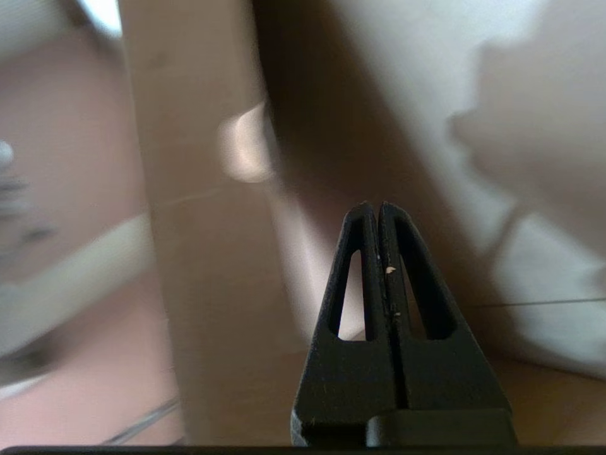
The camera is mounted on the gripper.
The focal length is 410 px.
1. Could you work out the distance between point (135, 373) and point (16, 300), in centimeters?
I'd say 40.4 centimeters.
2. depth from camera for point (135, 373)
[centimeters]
That's 135.6 centimeters.
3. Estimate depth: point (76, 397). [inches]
Point (76, 397) sits about 51.9 inches away.
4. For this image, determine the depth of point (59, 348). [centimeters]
Point (59, 348) sits about 134.8 centimeters away.
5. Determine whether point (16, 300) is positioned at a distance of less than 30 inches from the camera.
no
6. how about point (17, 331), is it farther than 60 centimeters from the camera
yes
